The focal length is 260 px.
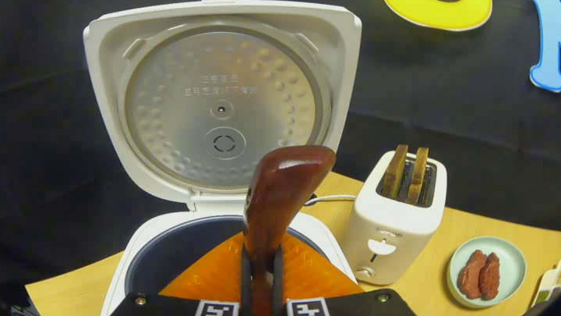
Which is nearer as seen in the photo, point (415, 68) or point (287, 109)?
point (287, 109)

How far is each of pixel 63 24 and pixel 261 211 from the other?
0.84m

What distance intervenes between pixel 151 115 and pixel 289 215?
0.16 m

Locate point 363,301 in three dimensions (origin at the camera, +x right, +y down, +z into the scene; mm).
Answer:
(30, 59, 72)

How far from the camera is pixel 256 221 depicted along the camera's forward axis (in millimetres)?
101

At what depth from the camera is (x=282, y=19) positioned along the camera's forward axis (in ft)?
0.50

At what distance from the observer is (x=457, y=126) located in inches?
19.81

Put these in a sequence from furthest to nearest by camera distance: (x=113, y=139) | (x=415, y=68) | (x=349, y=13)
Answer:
(x=415, y=68)
(x=113, y=139)
(x=349, y=13)

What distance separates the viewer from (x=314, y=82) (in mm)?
194

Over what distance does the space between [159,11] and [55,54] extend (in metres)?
0.71

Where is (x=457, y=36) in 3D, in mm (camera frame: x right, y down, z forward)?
(430, -298, 409)

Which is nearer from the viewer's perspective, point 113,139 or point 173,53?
point 173,53

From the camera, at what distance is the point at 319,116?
0.22 metres

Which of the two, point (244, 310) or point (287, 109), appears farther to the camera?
point (287, 109)

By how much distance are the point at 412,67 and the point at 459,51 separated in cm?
13.9

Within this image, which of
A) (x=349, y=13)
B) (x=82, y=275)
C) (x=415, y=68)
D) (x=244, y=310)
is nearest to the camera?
(x=244, y=310)

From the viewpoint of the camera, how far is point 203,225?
25.6 cm

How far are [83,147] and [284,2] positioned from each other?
0.86 metres

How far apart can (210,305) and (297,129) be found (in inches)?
7.00

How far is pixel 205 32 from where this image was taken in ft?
0.50

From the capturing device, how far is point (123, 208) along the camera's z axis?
0.85 m

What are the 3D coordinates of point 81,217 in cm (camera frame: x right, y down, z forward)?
(-72.6, 28.5, 69.2)

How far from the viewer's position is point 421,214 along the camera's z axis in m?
0.27
